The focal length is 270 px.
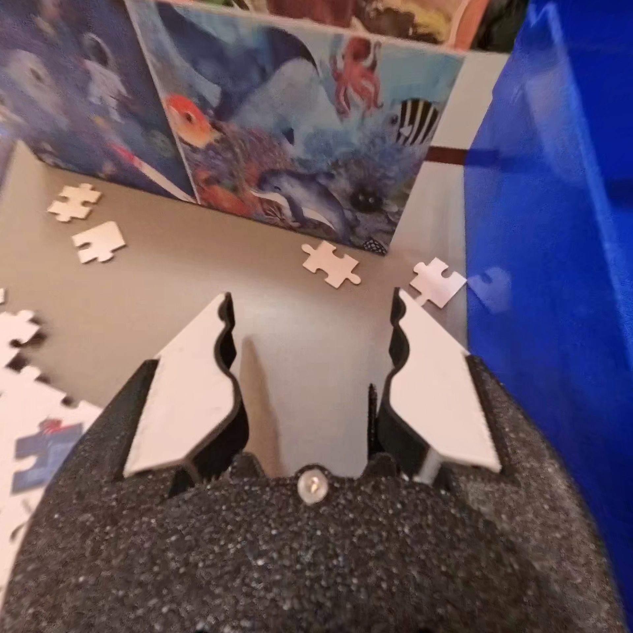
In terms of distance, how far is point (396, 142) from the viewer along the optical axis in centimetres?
13.4

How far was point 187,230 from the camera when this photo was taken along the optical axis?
0.205 meters

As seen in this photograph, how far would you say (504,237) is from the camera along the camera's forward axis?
145 millimetres

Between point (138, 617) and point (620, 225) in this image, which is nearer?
point (138, 617)

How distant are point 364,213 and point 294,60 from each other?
8.2cm

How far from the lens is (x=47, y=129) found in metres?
0.193

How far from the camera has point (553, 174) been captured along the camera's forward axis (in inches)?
4.33

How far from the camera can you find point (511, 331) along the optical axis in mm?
126

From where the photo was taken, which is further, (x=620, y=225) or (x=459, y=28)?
(x=620, y=225)

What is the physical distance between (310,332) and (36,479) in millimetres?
163

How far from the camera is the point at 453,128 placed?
0.813ft

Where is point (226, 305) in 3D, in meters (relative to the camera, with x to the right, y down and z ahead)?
(-0.040, -0.005, 0.118)

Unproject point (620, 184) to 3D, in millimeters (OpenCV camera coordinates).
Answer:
(249, -108, 217)

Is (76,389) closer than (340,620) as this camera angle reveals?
No

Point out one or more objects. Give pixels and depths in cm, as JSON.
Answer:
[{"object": "blue plastic bin", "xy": [555, 239], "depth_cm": 10.4}]

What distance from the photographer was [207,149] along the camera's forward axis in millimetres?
169

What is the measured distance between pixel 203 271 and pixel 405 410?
0.560 ft

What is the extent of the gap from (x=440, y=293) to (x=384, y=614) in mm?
177
